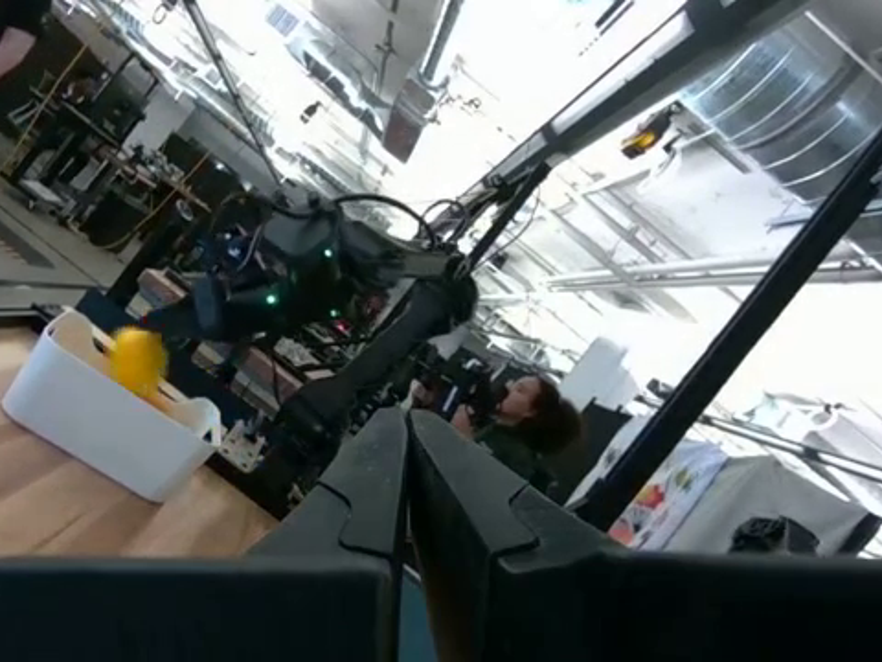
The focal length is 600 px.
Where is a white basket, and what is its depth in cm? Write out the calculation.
Location: (65, 401)
Edge pixels: (29, 355), (197, 468)
Apparent size = √((197 - 29)² + (468 - 355)²) = 202 px
Physical size ≈ 18.1 cm
Depth = focal length · physical size / apparent size = 600 · 18.1 / 202 = 53.8 cm
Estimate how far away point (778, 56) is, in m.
2.169
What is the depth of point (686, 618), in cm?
3.6
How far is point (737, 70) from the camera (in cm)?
222.7
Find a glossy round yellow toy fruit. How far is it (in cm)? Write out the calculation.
Location: (138, 352)
Edge pixels: (131, 390), (144, 332)
Apparent size = √((144 - 131)² + (390 - 332)²) = 59 px
Physical size ≈ 5.6 cm
Depth = focal length · physical size / apparent size = 600 · 5.6 / 59 = 56.9 cm
